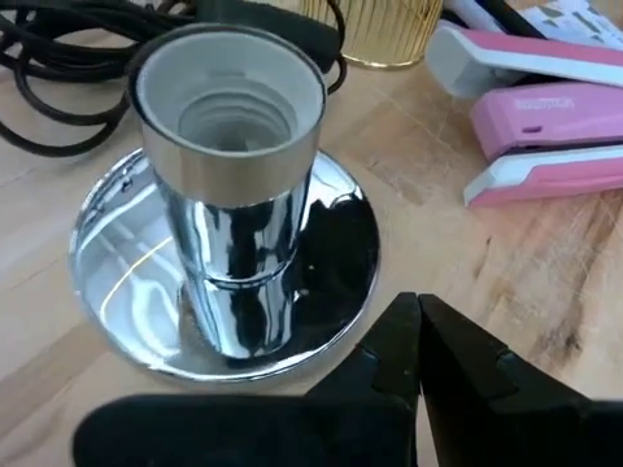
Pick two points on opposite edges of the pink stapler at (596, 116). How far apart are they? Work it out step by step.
True size ≈ 7.1 cm
Edge pixels: (589, 47), (605, 190)
Apparent size = √((605 − 589)² + (190 − 47)²) = 144 px
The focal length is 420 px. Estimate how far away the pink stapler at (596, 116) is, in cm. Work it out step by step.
Depth = focal length × true size / apparent size = 420 × 7.1 / 144 = 20.7 cm
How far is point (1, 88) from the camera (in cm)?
16.6
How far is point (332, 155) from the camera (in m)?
0.190
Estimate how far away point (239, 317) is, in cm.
13.3
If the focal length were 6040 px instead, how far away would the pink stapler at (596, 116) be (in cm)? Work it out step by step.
Depth = focal length × true size / apparent size = 6040 × 7.1 / 144 = 297.8 cm
